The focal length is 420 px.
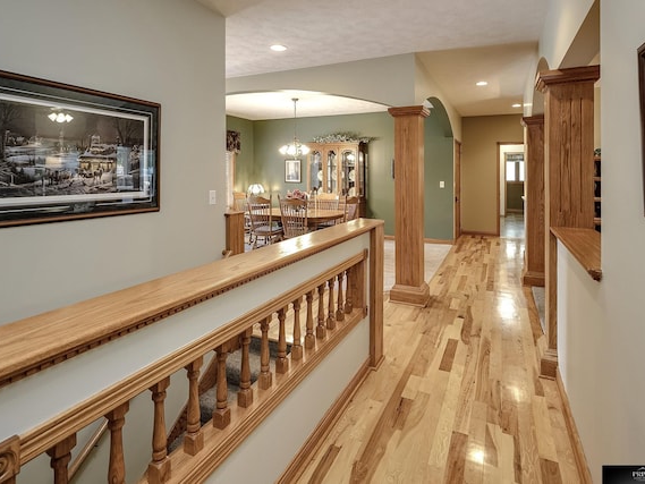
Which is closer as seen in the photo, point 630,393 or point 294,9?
point 630,393

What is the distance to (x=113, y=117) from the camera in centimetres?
228

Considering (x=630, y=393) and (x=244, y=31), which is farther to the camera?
(x=244, y=31)

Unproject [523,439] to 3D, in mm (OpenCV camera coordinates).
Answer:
(977, 961, 2037)

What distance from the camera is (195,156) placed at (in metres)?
2.94

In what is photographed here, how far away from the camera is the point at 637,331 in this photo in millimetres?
1158

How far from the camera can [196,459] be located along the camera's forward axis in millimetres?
1184

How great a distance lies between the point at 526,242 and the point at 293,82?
3.36 m

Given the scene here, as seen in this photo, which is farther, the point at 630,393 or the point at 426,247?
the point at 426,247

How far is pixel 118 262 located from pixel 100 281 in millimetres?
153

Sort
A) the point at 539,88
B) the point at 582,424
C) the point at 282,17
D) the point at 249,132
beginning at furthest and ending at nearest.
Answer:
the point at 249,132, the point at 282,17, the point at 539,88, the point at 582,424

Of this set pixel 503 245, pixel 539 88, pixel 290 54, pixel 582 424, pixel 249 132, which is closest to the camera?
pixel 582 424

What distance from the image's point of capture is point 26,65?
185 cm

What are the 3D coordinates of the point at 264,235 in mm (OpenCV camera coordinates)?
(-851, -101, 6137)

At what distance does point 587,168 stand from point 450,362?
1524 mm

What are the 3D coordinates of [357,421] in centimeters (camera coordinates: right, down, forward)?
(18, 94, 219)

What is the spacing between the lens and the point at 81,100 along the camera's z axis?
2.10 metres

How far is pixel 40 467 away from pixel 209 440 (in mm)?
1477

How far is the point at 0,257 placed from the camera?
1808 millimetres

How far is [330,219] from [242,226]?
269cm

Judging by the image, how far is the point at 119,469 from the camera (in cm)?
96

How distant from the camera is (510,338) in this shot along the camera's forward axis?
3350 mm

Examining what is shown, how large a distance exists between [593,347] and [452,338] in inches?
67.3
